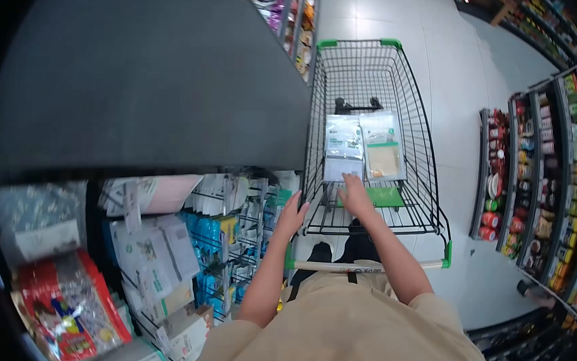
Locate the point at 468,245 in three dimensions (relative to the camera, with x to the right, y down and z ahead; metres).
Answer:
(1.512, 0.563, 1.194)

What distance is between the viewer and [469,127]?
117.4 centimetres

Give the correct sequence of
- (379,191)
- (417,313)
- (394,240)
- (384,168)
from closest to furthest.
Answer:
(417,313)
(394,240)
(379,191)
(384,168)

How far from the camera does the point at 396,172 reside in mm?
894

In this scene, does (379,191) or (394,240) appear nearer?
(394,240)

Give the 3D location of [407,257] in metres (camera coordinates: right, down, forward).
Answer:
(0.262, 0.173, 0.383)

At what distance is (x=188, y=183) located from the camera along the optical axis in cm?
58.0

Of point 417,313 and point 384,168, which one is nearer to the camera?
point 417,313

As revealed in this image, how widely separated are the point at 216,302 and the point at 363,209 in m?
0.827

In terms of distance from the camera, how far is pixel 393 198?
30.26 inches

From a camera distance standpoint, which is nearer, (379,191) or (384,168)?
(379,191)

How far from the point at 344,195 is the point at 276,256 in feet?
0.801

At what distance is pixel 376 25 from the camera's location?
132.2 centimetres

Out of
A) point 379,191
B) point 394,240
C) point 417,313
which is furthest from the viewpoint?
point 379,191

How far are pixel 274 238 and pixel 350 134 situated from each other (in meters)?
0.655

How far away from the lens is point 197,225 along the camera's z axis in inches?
31.02

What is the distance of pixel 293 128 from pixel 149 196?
2.776 feet

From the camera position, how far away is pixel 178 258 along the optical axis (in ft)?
1.800

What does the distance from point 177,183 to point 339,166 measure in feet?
2.322

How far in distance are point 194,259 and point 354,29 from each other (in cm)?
191.5

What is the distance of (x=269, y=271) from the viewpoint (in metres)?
0.492

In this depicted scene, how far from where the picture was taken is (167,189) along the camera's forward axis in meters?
0.519

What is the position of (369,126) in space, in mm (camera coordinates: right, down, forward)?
(396, -264, 939)
